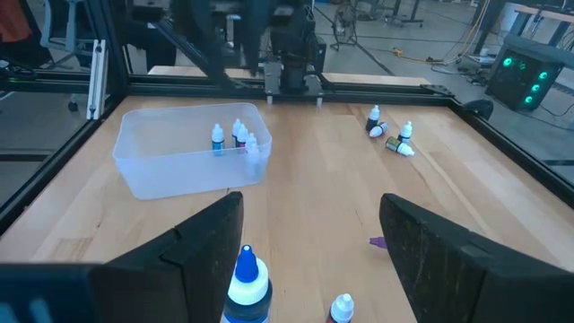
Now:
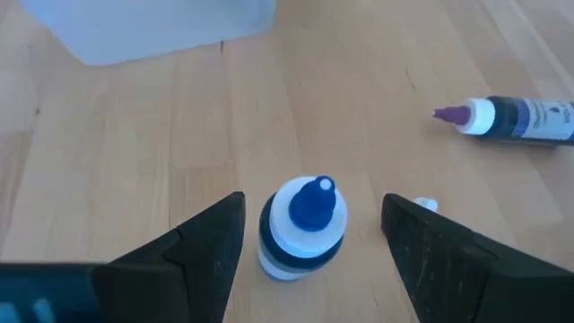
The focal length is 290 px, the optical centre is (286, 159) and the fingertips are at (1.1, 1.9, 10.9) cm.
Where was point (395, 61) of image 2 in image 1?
[347, 204]
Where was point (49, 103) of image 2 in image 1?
[107, 221]
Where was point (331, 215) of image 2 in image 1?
[257, 270]
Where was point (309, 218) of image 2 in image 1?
[244, 273]
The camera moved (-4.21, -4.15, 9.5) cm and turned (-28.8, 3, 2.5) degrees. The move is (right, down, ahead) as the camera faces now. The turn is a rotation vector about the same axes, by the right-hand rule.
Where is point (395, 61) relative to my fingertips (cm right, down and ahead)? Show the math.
Same point in image 1: (347, 204)
Lens distortion: small
Corrected for the turn = (347, 204) rotated by (28.8, -3, -2.5) degrees = (332, 51)
Disparity in x = 332 - 395 = -63 px
Pixels from centre = 332 - 286 = 46 px
Depth = (focal length * move right - pixels from centre * move ahead) / disparity = (290 * (-4.21) - 46 * 9.5) / (-63) = (-1220.9 - 437) / (-63) = -1657.9 / (-63) = 26.3 cm
Right of the camera ≈ 10.0 cm
Down from the camera ≈ -9.0 cm
Offset = (right, down, depth) - fingertips = (10.0, -9.0, 26.3) - (1.1, 1.9, 10.9) = (8.9, -10.9, 15.4) cm
If I closed now, would that point be between the fingertips? no
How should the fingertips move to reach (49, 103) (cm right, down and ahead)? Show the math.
Same point in image 1: (107, 221)
Lens distortion: small
Corrected for the turn = (107, 221) rotated by (28.8, -3, -2.5) degrees = (82, 80)
Disparity in x = 82 - 49 = 33 px
Pixels from centre = 82 - 286 = -204 px
Depth = (focal length * move right - pixels from centre * move ahead) / disparity = (290 * (-4.21) - (-204) * 9.5) / 33 = (-1220.9 - (-1938)) / 33 = 717.1 / 33 = 21.7 cm
Right of the camera ≈ -18.0 cm
Down from the camera ≈ -4.3 cm
Offset = (right, down, depth) - fingertips = (-18.0, -4.3, 21.7) - (1.1, 1.9, 10.9) = (-19.1, -6.2, 10.8) cm
If I closed now, would that point be between the fingertips? no
